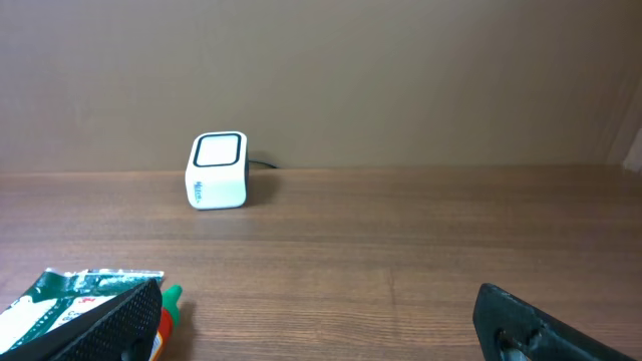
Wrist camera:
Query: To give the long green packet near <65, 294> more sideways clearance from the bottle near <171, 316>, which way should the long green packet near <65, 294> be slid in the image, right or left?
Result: left
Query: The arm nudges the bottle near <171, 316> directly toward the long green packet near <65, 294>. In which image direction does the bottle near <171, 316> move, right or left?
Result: left
